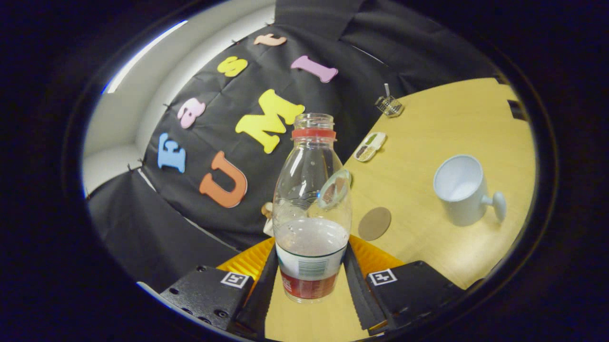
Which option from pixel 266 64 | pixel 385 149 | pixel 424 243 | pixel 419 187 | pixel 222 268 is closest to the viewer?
pixel 222 268

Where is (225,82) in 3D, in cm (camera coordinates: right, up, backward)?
(-57.3, 74.9, -76.2)

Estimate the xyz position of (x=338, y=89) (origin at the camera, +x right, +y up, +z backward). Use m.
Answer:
(0.175, 0.595, -0.775)

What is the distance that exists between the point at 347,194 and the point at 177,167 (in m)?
1.163

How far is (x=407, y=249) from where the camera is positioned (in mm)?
220

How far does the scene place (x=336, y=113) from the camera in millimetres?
788

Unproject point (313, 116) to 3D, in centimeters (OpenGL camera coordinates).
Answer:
(0.3, 4.8, -10.0)

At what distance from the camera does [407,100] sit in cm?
60.0

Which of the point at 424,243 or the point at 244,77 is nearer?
the point at 424,243

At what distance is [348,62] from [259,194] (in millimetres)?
1132

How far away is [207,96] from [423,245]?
1332 mm

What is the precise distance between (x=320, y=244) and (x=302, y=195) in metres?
0.041

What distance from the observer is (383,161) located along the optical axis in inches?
19.49

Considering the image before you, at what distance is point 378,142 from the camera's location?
23.01 inches

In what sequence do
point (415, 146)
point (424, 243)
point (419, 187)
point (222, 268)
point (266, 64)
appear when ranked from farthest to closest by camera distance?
1. point (266, 64)
2. point (415, 146)
3. point (419, 187)
4. point (424, 243)
5. point (222, 268)

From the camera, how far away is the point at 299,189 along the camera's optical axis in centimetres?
9.9

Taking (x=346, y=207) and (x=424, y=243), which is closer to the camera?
(x=346, y=207)

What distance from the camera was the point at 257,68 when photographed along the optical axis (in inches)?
29.96

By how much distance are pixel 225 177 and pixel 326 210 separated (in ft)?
2.821

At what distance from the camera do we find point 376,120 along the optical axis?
31.76 inches

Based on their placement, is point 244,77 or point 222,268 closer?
point 222,268

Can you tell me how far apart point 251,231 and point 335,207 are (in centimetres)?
89.3

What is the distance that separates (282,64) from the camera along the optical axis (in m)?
0.750
